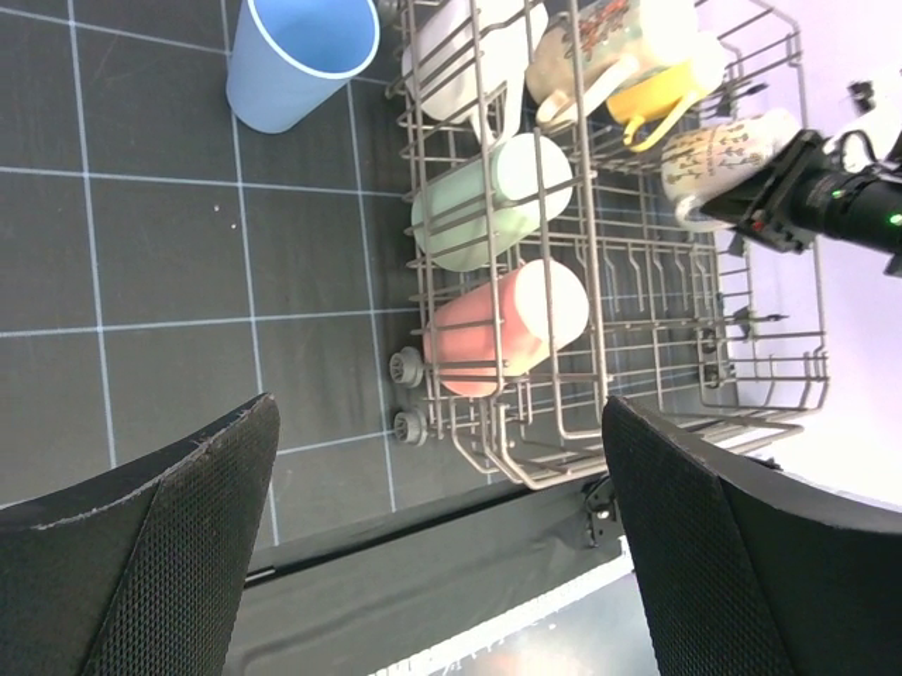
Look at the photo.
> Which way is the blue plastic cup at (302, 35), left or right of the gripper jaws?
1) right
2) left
2
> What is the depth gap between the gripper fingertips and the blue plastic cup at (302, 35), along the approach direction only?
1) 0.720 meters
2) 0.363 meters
2
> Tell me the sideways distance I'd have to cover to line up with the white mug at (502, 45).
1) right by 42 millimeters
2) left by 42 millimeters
1
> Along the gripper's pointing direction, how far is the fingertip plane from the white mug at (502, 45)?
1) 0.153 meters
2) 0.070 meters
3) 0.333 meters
3
